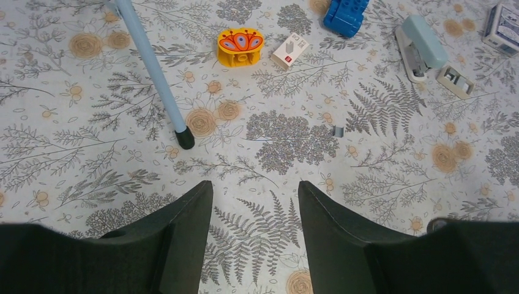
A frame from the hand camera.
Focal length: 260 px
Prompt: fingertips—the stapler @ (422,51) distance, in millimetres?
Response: 391 millimetres, roughly.

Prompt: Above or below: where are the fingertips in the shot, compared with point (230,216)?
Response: The fingertips appear above point (230,216) in the shot.

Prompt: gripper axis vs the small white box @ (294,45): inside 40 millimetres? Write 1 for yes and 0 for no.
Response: 0

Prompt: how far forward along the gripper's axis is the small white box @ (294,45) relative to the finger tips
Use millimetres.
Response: 284 millimetres along the approach axis.

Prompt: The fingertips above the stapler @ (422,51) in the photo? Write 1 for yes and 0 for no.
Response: 0.

